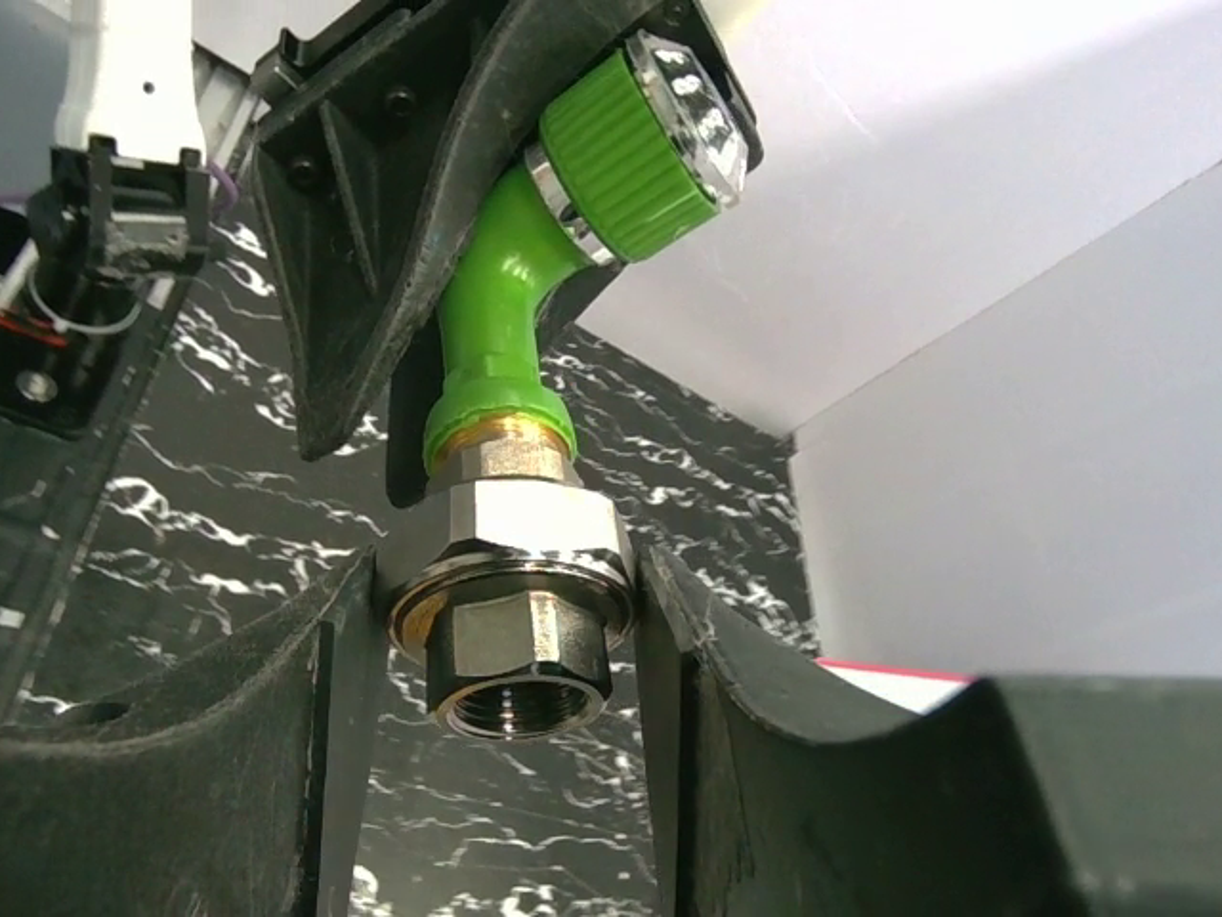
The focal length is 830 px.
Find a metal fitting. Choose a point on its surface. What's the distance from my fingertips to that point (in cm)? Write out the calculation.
Where the fingertips would meet: pixel (511, 565), depth ≈ 14.9 cm
Metal fitting: pixel (505, 558), depth ≈ 11.7 cm
Forward = object depth - fingertip depth = 11.7 - 14.9 = -3.2 cm
Right of the fingertips ≈ 0.1 cm
Down from the fingertips ≈ -0.5 cm
Straight-line distance = √(forward² + right² + down²) = √((-3.2)² + 0.1² + (-0.5)²) = 3.2 cm
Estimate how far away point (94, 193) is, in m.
0.428
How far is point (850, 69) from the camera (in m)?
0.711
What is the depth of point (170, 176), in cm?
45.6
